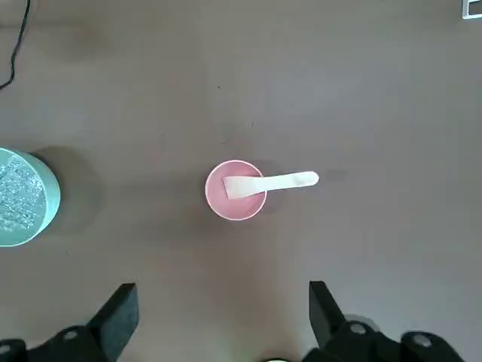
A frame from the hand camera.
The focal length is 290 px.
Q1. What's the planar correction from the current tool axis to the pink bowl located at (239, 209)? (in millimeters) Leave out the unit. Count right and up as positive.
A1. [3, -51]

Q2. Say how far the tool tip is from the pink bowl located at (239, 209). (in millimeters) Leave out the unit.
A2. 441

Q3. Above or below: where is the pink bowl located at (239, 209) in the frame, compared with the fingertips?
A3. above

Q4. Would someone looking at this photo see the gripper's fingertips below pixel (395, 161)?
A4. yes

